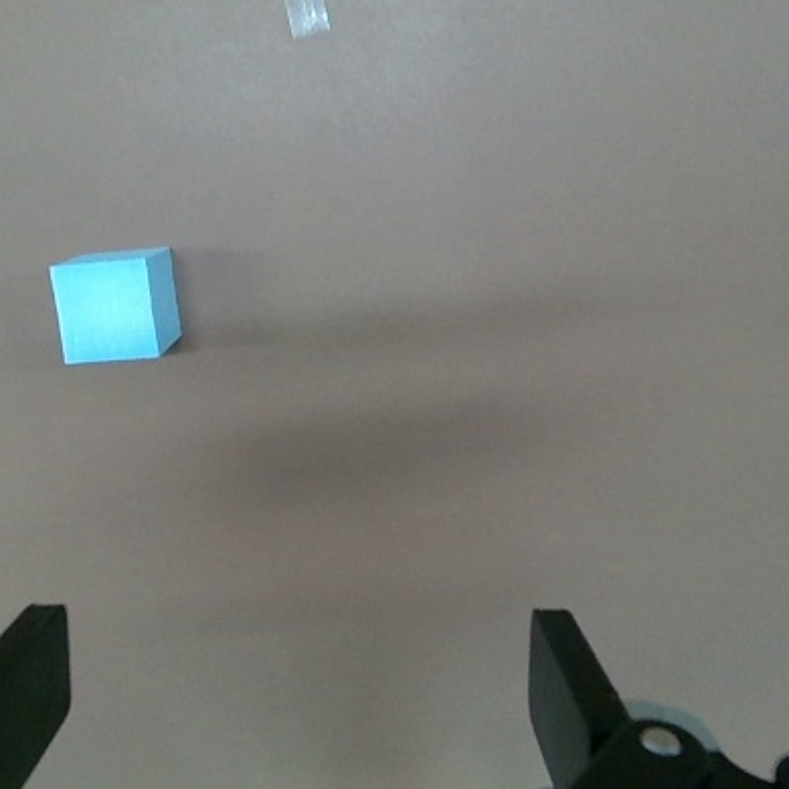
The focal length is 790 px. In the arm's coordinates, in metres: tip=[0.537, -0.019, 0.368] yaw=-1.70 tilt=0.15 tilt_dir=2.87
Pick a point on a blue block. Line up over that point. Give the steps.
Blue block: at (114, 298)
Spot straight below the gripper: (348, 289)
Error right in the picture ≈ -0.141 m
Error up in the picture ≈ 0.007 m
Picture right, in the arm's axes = (cos(yaw), sin(yaw)) = (cos(-1.70), sin(-1.70)) = (-0.129, -0.992)
Picture up, in the arm's axes = (-sin(yaw), cos(yaw)) = (0.992, -0.129)
Move = error right * picture right + error up * picture up = -0.141 * (-0.129, -0.992) + 0.007 * (0.992, -0.129) = (0.025, 0.139) m
New position = tip + move = (0.537, -0.019) + (0.025, 0.139) = (0.562, 0.120) m
Length of the move = sqrt(0.025^2 + 0.139^2) = 0.141 m
Lined up already (within 0.02 m)? 0.141 >= 0.02, so no
